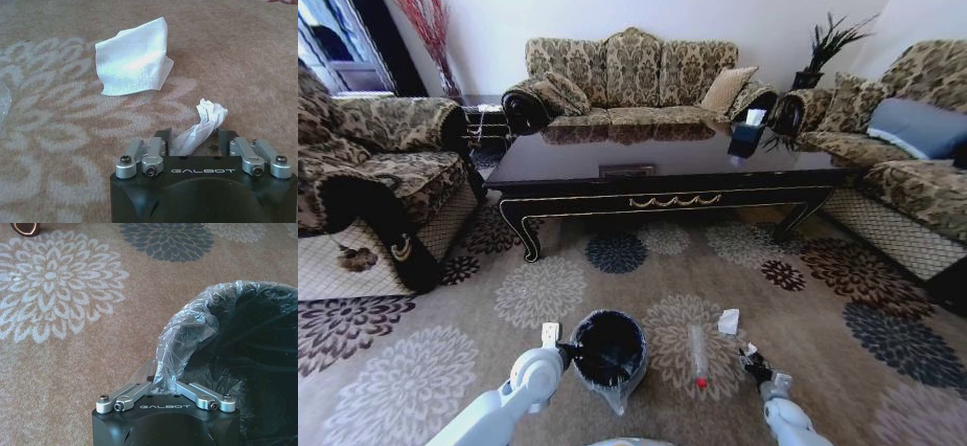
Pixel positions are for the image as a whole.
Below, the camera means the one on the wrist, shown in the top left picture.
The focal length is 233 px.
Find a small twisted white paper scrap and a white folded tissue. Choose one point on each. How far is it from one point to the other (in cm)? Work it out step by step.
Small twisted white paper scrap: at (204, 117), depth ≈ 22.6 cm
White folded tissue: at (134, 65), depth ≈ 28.5 cm
Gap across the image ≈ 9.8 cm
Depth gap = 28.5 − 22.6 = 5.9 cm
Straight-line distance = √(gap across the image² + depth gap²) = √(9.8² + 5.9²) = 11.4 cm
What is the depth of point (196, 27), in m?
0.433
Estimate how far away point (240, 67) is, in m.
0.322
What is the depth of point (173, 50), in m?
0.365
